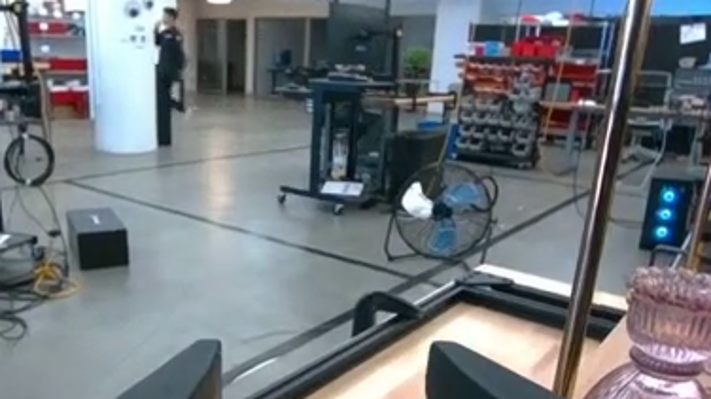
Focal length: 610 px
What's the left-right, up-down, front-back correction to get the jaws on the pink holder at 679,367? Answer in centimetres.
13.6 cm to the right, then 5.6 cm down, then 9.6 cm forward

